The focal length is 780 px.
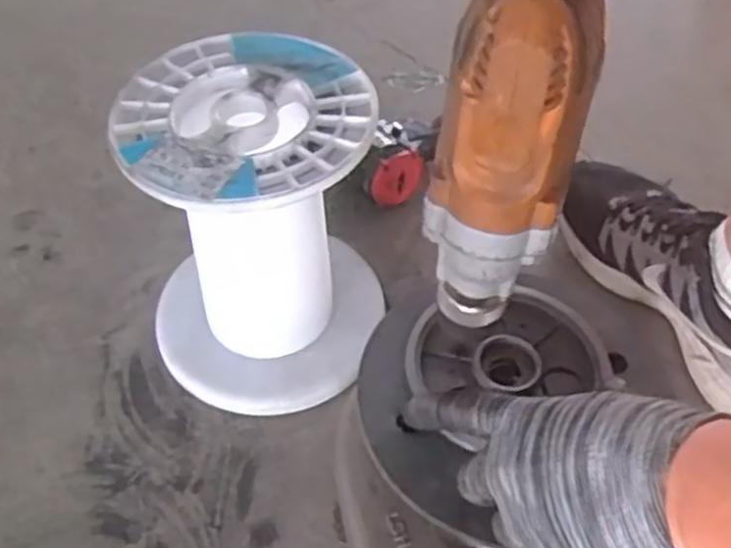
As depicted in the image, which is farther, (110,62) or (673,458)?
(110,62)

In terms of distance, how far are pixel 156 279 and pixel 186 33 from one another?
436 mm

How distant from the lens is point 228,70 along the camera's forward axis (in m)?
0.528

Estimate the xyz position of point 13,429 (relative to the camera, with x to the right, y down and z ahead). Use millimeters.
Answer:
(-277, 123, 603)

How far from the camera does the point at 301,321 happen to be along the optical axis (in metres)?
0.619

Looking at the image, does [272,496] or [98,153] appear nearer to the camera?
[272,496]

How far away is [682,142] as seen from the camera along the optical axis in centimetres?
89.4

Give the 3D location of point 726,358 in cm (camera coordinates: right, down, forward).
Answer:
(26.0, 6.1, 57.6)

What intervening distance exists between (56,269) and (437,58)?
0.492 m

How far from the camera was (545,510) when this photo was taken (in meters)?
0.382

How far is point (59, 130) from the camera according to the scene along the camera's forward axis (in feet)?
2.742

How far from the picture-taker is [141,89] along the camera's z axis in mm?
515

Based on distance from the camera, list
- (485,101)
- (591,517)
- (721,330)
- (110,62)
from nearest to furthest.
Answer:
(485,101) → (591,517) → (721,330) → (110,62)

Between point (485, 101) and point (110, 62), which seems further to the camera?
point (110, 62)

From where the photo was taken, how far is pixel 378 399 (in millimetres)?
494

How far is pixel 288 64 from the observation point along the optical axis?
1.741 feet

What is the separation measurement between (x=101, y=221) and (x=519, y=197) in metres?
0.508

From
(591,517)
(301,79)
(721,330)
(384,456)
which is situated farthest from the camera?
(721,330)

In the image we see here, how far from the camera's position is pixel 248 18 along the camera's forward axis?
1.007 metres

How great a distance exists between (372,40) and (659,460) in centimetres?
70.9

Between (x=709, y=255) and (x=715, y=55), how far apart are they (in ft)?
1.432

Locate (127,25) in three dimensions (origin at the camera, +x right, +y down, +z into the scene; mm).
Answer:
(-298, -311, 951)

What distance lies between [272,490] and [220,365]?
111mm
